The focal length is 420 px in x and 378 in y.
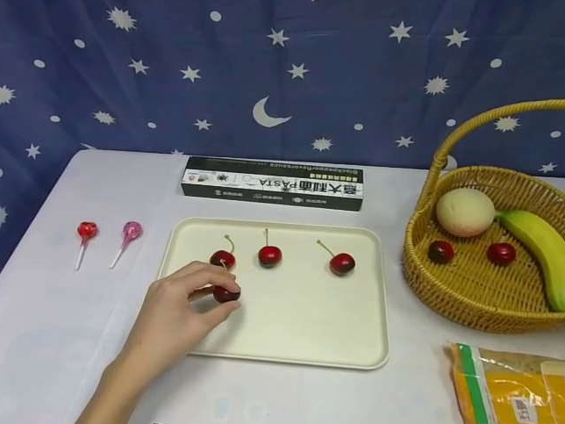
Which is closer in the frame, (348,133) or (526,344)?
(526,344)

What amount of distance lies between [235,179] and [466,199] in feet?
1.102

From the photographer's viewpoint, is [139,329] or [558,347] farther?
[558,347]

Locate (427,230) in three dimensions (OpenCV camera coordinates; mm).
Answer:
(214, 29, 630)

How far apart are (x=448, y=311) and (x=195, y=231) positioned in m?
0.359

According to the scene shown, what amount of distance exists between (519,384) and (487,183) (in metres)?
0.304

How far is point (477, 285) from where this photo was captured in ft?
1.883

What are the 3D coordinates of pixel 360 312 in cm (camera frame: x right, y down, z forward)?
(10.0, 14.2, 54.6)

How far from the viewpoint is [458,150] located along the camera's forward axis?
2.246 feet

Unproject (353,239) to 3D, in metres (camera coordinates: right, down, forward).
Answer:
(0.103, 0.043, 0.618)

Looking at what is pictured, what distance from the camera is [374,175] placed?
75.0cm

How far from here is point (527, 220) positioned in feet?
1.960

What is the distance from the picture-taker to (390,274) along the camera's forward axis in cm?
58.3

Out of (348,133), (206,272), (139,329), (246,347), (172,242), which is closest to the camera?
(139,329)

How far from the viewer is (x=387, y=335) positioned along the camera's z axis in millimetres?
527

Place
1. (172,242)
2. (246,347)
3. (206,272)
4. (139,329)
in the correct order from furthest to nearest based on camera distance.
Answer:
(172,242), (246,347), (206,272), (139,329)

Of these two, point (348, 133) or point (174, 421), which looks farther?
point (348, 133)

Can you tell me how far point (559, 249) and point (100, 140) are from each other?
0.718 m

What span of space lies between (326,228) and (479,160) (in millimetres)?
290

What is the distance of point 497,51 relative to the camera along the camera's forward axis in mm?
540

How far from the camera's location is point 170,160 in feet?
2.341

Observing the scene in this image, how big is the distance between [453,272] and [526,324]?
0.115 meters

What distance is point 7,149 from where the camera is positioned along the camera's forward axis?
0.614m
